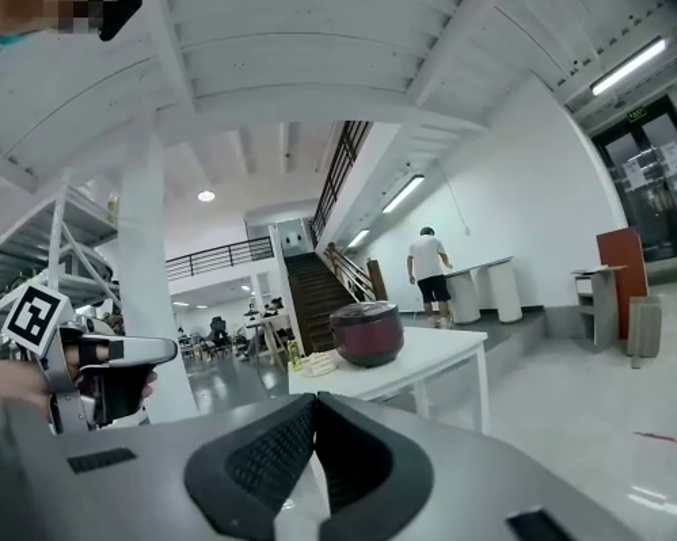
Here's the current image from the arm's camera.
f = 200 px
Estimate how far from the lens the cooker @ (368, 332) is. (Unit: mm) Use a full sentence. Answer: The distance from the camera to the cooker @ (368, 332) is 683 mm.
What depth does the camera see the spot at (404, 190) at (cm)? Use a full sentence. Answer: The z-distance from the camera to the spot at (404, 190) is 319.7 cm.
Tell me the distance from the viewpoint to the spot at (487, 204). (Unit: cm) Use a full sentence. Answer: The spot at (487, 204) appears at a camera distance of 249.0 cm.
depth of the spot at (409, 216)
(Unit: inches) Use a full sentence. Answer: The spot at (409, 216) has a depth from the camera of 163.3 in.
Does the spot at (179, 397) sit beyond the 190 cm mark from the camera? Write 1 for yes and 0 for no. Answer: 0
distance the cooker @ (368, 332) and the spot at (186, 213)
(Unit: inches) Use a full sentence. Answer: distance from the cooker @ (368, 332) to the spot at (186, 213) is roughly 333.8 in
